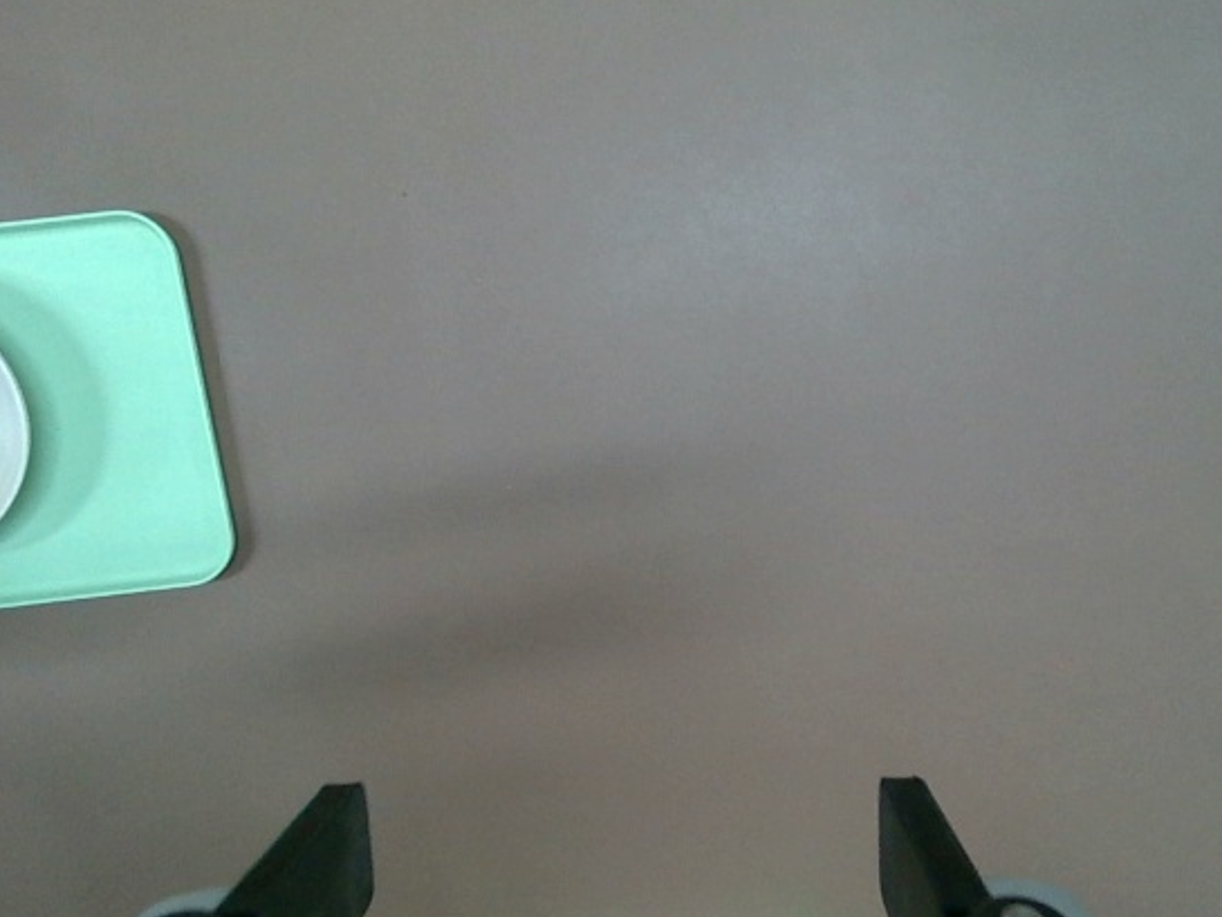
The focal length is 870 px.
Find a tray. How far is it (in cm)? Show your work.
Pixel: (77, 294)
Opposite edges: (59, 217), (99, 594)
Apparent size = √((99 − 59)² + (594 − 217)²) = 379 px
Actual size ≈ 26.9 cm
Depth = focal length × actual size ÷ apparent size = 870 × 26.9 ÷ 379 = 61.7 cm
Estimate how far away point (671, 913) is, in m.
0.70
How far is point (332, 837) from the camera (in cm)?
13.3
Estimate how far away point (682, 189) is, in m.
0.60
